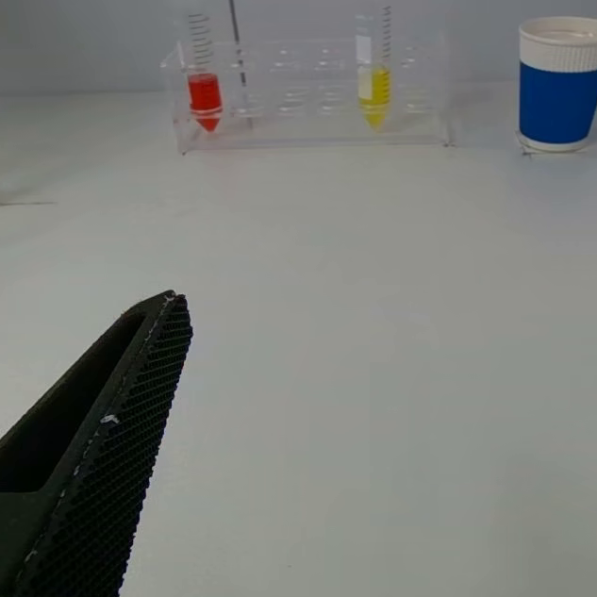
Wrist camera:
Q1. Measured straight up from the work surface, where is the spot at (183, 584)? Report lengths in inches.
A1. 0.0 inches

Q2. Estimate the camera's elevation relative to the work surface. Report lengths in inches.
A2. 8.3 inches

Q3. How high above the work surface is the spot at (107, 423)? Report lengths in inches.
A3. 5.9 inches

